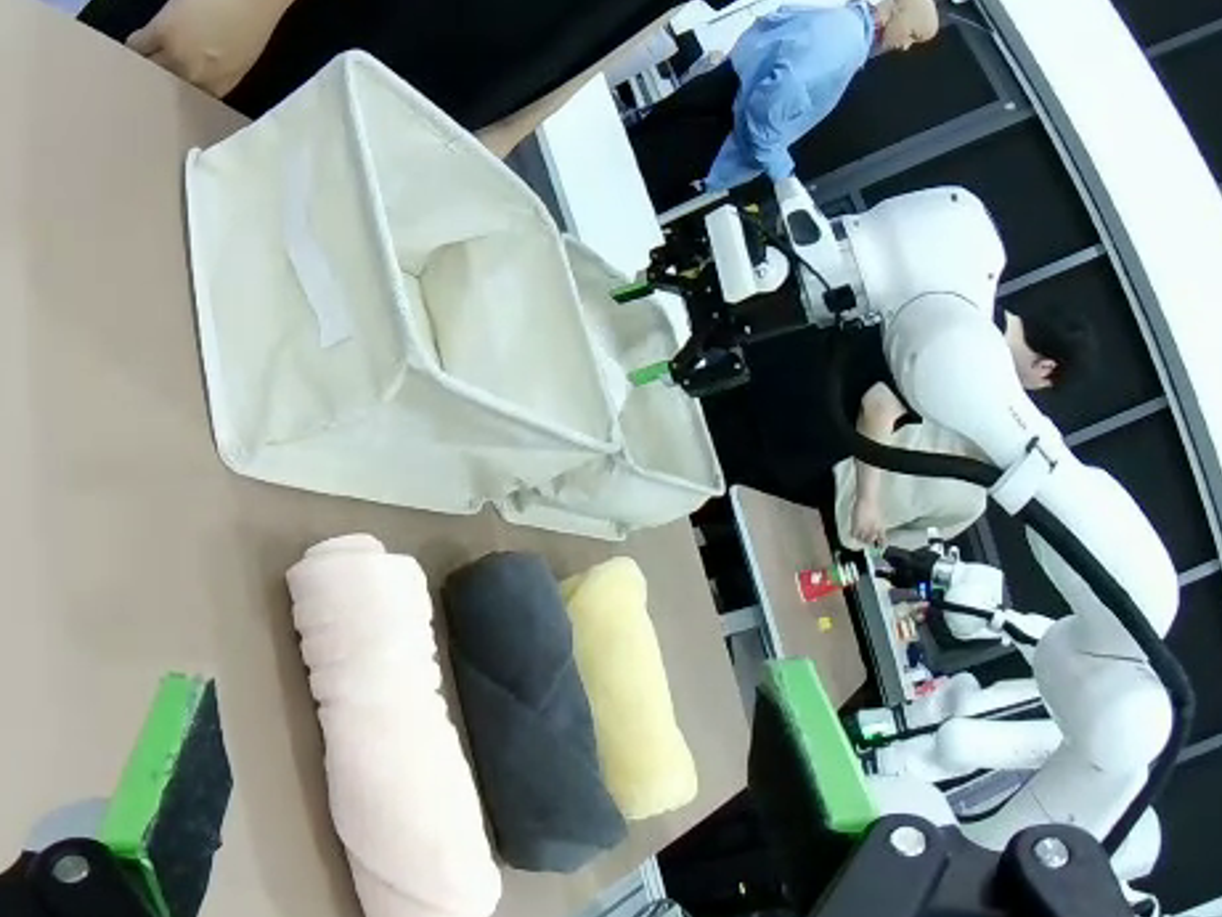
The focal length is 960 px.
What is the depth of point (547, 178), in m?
1.345
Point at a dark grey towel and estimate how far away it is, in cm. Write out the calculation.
Pixel: (528, 703)
Opposite edges: (484, 558), (571, 869)
Apparent size = sqrt((571 - 484)^2 + (869 - 558)^2) = 323 px
Actual size: about 20.9 cm
Depth = focal length * actual size / apparent size = 960 * 20.9 / 323 = 62.1 cm
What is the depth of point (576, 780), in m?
0.569
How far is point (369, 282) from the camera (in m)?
0.479
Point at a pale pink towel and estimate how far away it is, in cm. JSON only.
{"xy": [390, 743], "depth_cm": 45.6}
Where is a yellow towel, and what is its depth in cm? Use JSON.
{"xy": [629, 679], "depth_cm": 73.4}
